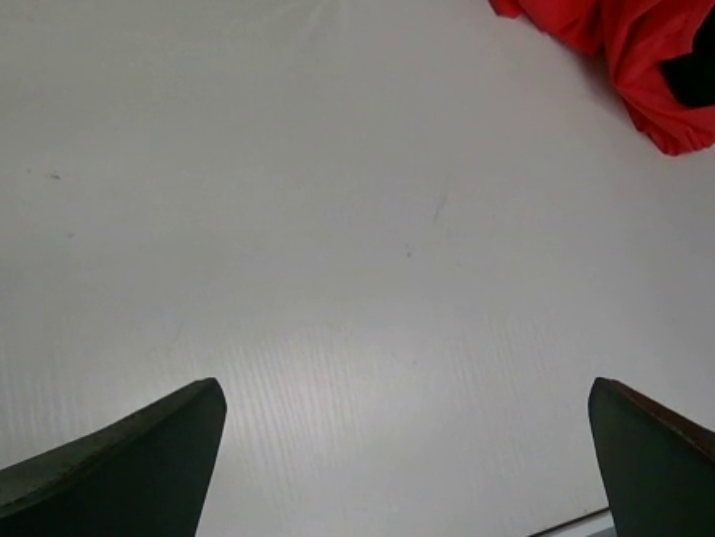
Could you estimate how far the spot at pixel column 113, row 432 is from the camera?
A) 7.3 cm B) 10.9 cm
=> B)
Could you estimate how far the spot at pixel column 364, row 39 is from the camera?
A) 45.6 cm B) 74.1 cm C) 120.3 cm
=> A)
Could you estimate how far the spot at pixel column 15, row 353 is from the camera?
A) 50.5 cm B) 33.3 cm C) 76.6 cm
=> B)
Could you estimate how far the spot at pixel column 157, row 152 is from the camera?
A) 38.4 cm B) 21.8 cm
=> A)
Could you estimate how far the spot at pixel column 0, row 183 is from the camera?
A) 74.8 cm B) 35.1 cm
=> B)
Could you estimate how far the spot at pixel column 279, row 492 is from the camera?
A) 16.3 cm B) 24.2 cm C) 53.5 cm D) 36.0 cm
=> D)
